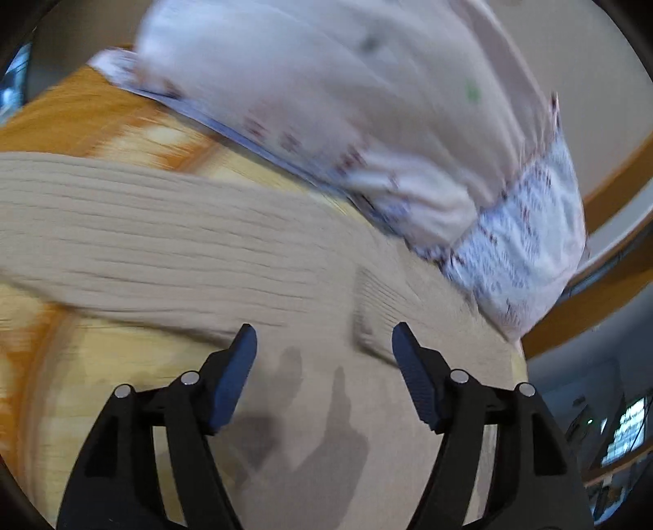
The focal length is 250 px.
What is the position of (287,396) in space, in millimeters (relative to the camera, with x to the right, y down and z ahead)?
(-23, 78, 135)

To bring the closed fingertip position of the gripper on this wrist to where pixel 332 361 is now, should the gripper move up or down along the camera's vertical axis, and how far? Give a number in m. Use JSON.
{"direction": "down", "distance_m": 0.030}

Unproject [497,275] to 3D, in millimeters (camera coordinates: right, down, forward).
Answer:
(285, 15, 344)

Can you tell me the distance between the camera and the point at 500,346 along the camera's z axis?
16.37 inches

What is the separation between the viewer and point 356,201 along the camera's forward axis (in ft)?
0.945

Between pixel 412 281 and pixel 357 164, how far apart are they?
14.9cm

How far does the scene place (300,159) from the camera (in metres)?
0.239

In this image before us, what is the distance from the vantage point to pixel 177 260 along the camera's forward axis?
0.138 metres

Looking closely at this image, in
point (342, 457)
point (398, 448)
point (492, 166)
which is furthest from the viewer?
point (492, 166)

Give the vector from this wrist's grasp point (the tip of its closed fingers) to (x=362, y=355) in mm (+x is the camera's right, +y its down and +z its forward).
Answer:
(29, 35, 54)

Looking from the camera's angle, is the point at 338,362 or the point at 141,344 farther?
the point at 338,362

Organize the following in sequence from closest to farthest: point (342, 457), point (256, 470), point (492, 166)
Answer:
point (256, 470), point (342, 457), point (492, 166)

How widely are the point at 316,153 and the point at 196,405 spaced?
230 millimetres

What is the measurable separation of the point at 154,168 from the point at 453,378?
0.752 feet

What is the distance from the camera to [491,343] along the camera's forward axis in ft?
1.244

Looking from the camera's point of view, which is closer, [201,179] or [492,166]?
[201,179]

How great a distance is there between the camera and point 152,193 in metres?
0.142

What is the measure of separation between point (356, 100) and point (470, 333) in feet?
1.164

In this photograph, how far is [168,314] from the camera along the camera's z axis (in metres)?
0.120

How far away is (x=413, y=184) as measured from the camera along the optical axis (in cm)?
26.0

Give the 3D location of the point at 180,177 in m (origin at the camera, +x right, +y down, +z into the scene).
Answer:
(-0.112, -0.068, 0.162)

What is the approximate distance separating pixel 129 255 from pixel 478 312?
1.657ft

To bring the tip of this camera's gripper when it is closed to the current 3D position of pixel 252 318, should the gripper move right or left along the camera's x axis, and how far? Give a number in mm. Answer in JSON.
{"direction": "left", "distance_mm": 45}

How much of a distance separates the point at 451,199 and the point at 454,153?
0.061 metres

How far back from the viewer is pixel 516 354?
50.6 centimetres

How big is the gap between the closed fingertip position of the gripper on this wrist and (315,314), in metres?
0.047

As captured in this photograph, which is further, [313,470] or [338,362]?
[338,362]
